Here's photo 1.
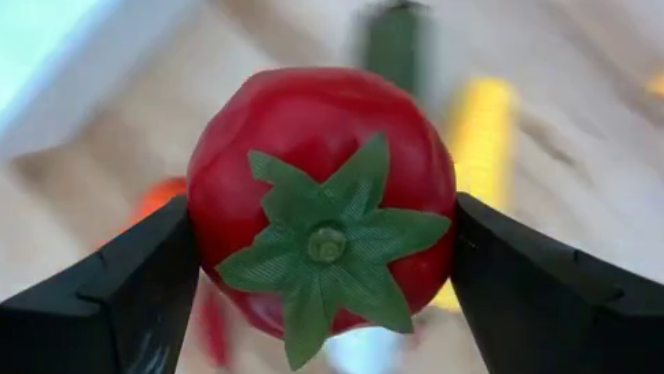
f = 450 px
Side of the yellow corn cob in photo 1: right.
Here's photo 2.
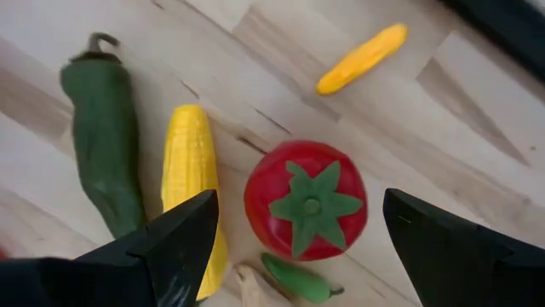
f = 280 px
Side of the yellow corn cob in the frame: left.
